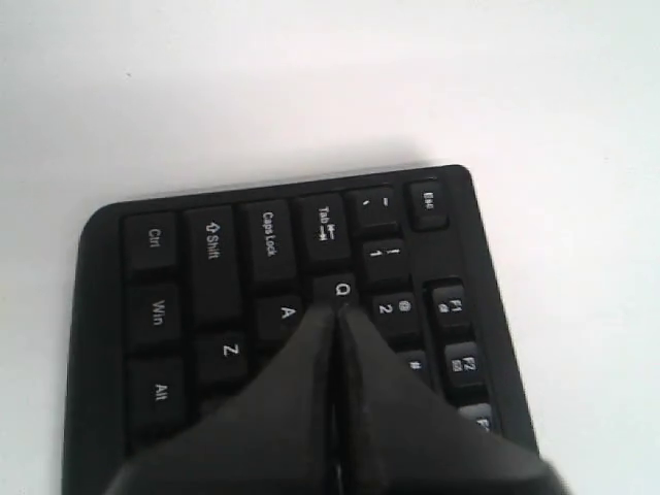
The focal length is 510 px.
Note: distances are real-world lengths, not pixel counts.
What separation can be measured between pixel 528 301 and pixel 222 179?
0.413 ft

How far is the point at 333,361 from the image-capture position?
9.9cm

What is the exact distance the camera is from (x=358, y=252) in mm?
172

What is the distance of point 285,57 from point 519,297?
0.446 feet

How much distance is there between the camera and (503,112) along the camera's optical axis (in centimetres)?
21.9

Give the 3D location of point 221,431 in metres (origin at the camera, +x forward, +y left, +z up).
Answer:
(0.064, 0.014, -0.026)

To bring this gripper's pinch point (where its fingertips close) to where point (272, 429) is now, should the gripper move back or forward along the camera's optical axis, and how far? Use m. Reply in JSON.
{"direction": "back", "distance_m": 0.056}

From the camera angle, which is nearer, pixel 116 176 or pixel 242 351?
pixel 242 351

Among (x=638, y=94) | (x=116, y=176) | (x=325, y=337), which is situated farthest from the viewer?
(x=638, y=94)

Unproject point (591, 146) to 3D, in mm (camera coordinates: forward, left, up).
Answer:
(218, -111, 34)

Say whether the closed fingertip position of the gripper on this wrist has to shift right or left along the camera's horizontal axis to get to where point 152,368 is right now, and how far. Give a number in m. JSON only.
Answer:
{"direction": "left", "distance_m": 0.055}

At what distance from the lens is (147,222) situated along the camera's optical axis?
0.555 feet

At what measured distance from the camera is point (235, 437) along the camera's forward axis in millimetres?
62

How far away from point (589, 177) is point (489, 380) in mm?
103

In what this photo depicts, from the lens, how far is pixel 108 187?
0.190 meters

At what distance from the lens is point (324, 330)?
0.100 metres

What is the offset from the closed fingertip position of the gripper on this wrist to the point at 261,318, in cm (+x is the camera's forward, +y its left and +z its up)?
(4.1, 2.3, 0.5)

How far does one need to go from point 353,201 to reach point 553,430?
0.107 m

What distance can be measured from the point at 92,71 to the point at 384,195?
0.127m

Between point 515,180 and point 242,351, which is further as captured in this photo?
point 515,180

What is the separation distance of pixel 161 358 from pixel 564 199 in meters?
0.165

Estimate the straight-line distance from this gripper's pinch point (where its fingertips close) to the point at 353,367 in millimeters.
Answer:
36

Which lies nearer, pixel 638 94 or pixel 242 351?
pixel 242 351

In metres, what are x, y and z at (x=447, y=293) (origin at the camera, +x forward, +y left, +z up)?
(0.168, -0.039, -0.022)

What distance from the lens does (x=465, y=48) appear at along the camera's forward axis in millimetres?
227

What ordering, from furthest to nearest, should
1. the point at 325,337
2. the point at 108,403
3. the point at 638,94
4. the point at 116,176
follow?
the point at 638,94
the point at 116,176
the point at 108,403
the point at 325,337

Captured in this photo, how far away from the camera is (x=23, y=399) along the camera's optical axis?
0.540 ft
